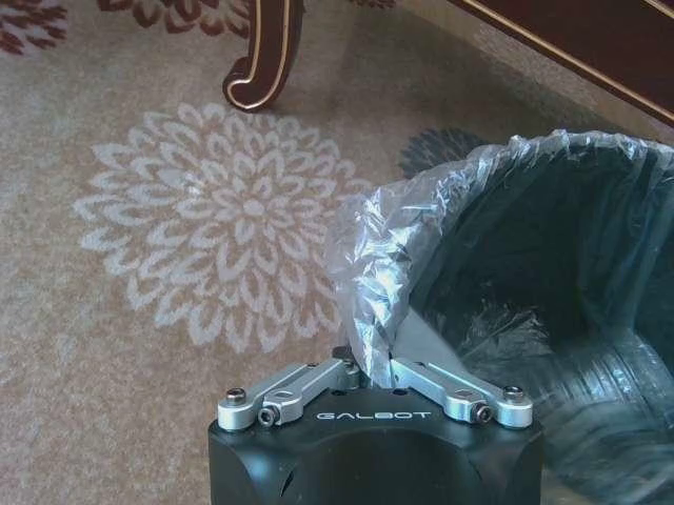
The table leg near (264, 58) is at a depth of 0.633m.
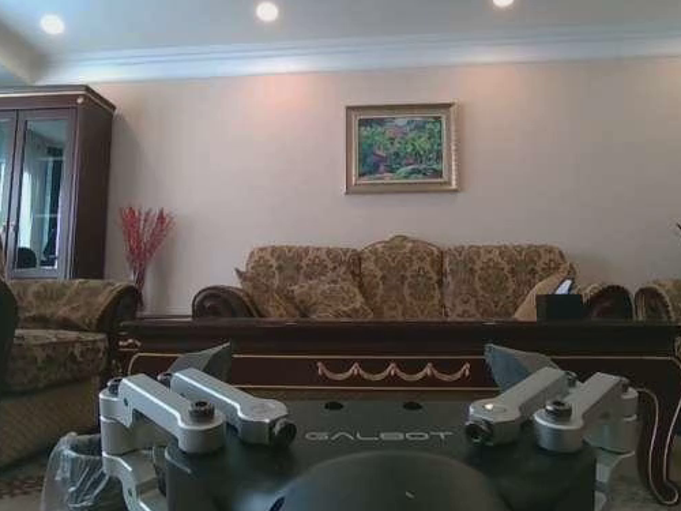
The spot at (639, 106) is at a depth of 3.697m.
